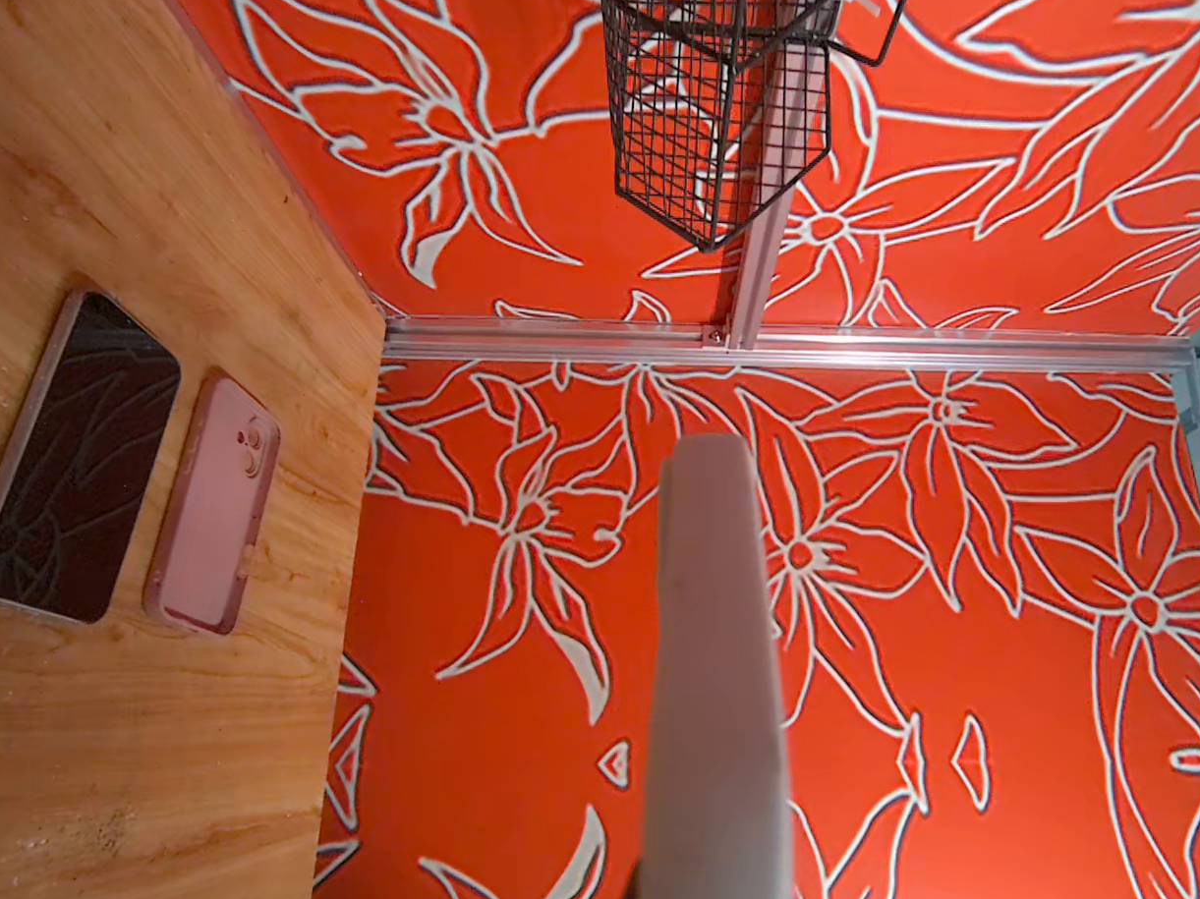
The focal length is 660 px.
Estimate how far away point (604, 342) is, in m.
0.779
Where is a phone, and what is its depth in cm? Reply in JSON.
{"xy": [48, 546], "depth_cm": 30.6}
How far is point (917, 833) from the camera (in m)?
0.667
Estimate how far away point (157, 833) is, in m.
0.384
